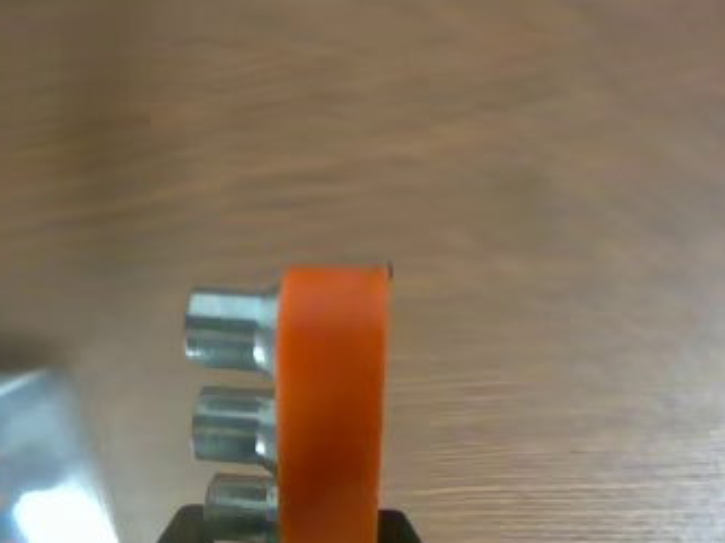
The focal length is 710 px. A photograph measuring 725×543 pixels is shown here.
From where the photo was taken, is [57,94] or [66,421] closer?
[57,94]

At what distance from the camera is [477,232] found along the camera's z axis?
8.15 inches

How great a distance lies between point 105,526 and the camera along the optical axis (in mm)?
261

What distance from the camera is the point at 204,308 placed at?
8.5cm

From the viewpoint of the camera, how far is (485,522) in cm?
23.0

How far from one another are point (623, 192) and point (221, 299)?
14.4 centimetres

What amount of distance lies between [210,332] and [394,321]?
137mm

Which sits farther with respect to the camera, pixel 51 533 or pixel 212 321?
pixel 51 533

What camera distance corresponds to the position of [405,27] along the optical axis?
19.6 centimetres

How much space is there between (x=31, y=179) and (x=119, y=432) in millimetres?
95

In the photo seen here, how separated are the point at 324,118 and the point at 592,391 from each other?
0.111 m

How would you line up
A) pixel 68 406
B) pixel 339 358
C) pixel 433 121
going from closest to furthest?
1. pixel 339 358
2. pixel 433 121
3. pixel 68 406

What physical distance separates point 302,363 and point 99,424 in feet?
0.667

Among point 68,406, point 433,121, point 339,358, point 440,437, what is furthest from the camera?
point 68,406

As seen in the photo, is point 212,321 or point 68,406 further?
point 68,406

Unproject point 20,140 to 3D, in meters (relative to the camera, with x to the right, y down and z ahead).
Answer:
(-0.114, -0.044, 0.226)

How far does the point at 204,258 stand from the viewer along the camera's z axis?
225 millimetres

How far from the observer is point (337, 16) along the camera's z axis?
0.199 m

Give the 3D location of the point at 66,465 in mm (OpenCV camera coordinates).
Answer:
(-112, 74, 257)

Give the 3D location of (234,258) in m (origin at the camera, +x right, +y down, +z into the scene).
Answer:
(-0.041, -0.004, 0.223)

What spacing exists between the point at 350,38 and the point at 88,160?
0.307 ft

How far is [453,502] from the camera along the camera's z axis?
0.755 ft

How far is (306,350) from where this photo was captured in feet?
0.237
